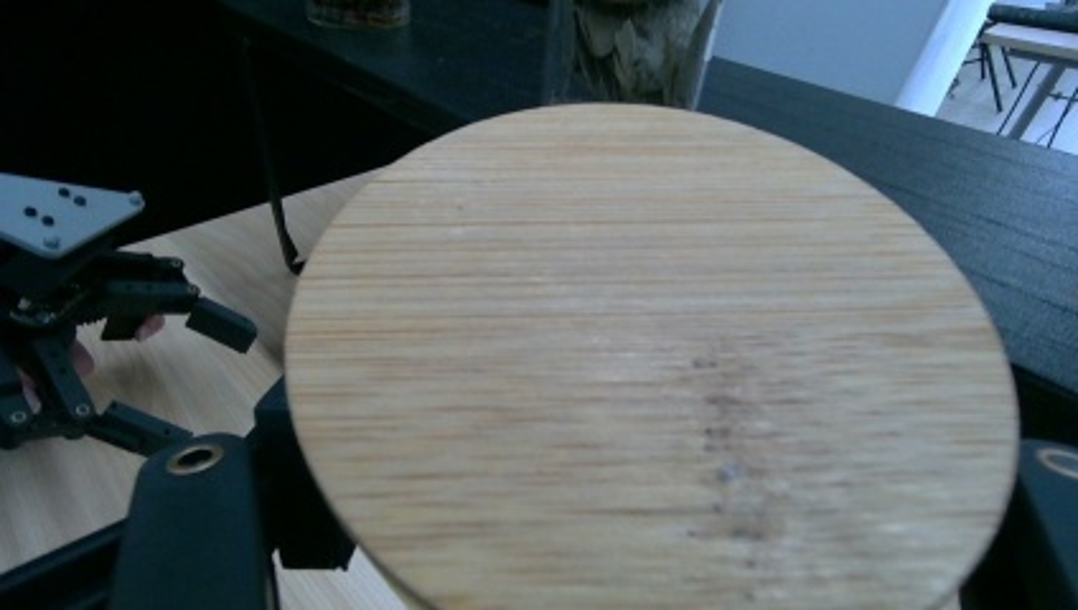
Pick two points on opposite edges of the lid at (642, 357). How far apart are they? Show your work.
True size ≈ 8.8 cm
Edges: (286, 357), (1005, 357)
Size in pixels = 1005 - 286 = 719 px
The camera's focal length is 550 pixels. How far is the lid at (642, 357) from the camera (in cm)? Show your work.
Depth = focal length · true size / size in pixels = 550 · 8.8 / 719 = 6.7 cm
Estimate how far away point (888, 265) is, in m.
0.077
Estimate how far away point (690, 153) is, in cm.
9.0
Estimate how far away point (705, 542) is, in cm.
5.4
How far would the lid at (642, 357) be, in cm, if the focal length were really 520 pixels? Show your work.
Depth = focal length · true size / size in pixels = 520 · 8.8 / 719 = 6.4 cm
